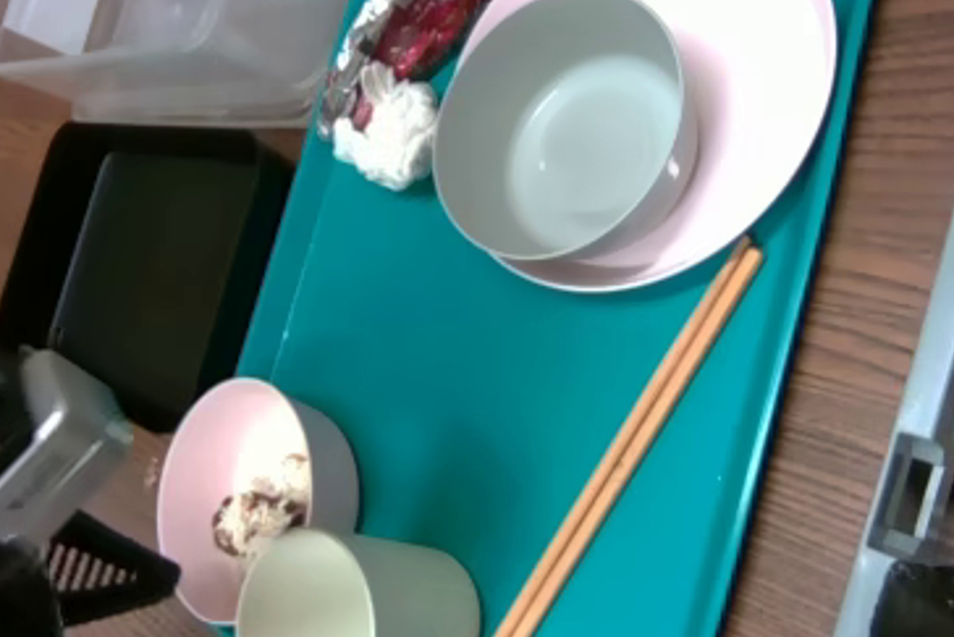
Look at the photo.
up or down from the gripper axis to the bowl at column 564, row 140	down
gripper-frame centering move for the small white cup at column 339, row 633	51 mm left; 198 mm down
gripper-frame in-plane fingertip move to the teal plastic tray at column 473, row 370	4 mm right; 134 mm down
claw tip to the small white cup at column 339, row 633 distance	275 mm
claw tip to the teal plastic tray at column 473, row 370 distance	318 mm
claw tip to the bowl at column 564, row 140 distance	330 mm
